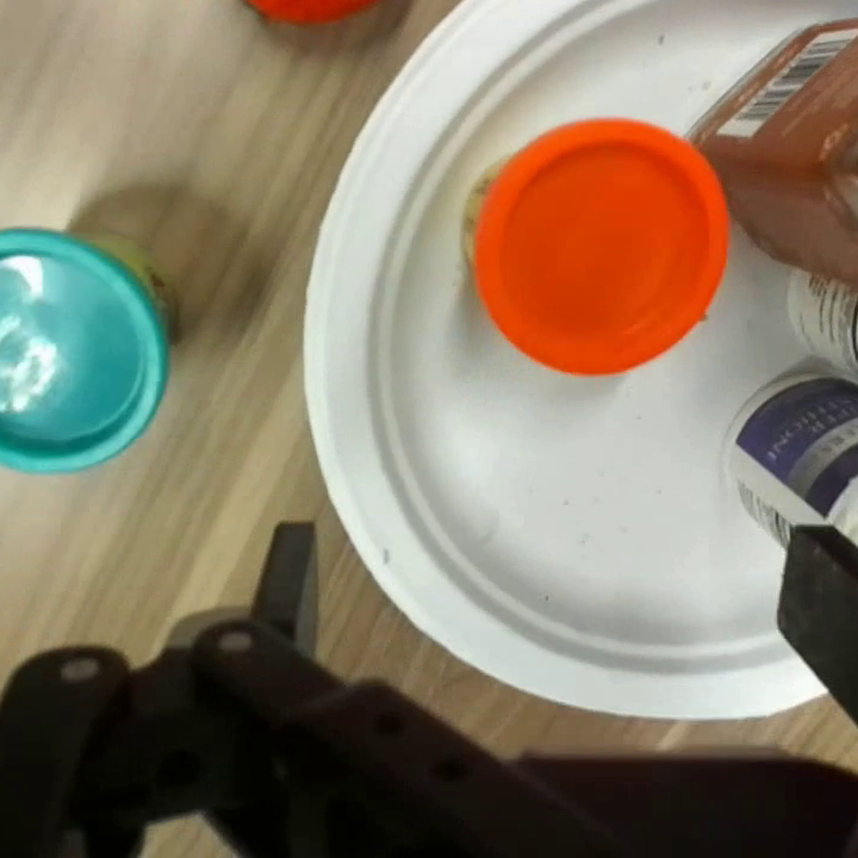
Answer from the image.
Operator: Find the true width of the orange-lidded tub at (596,243).
A) 9 cm
B) 5 cm
Robot: B) 5 cm
Operator: the depth at the orange-lidded tub at (596,243)?
A) 32 cm
B) 17 cm
Robot: B) 17 cm
Operator: Depth to the white plate at (563,514), please.
A) 198 cm
B) 100 cm
C) 50 cm
D) 25 cm
Robot: D) 25 cm
Operator: Work out how far the green tub at (38,350) is from the camera's viewpoint.
A) 18 cm
B) 11 cm
Robot: A) 18 cm
